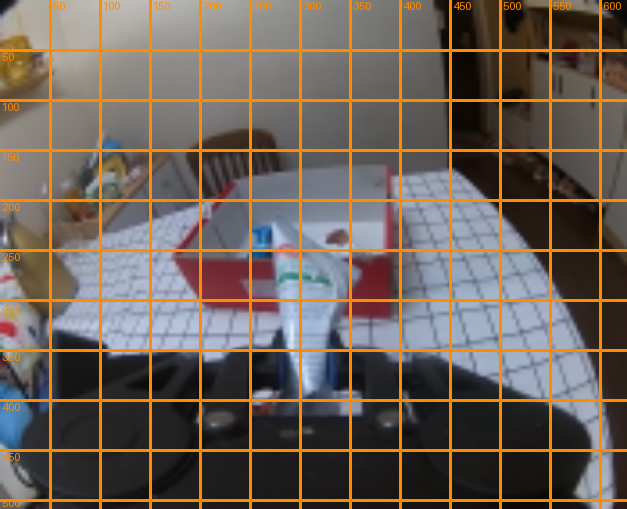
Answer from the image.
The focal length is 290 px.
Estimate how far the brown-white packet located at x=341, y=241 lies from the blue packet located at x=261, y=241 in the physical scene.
approx. 12.6cm
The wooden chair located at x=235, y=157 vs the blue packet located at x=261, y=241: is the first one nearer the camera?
nope
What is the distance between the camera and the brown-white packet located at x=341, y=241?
approx. 42.5cm
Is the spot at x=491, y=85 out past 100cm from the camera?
yep
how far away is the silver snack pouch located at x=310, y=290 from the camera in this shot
approx. 13.2cm
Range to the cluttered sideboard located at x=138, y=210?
approx. 93.6cm
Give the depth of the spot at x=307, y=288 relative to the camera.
approx. 13.2cm
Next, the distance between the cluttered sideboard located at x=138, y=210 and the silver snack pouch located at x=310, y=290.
approx. 104.2cm
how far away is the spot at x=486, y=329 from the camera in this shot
approx. 29.7cm
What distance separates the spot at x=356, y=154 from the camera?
approx. 122.3cm
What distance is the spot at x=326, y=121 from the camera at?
approx. 112.2cm
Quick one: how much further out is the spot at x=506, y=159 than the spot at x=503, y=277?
approx. 159.8cm
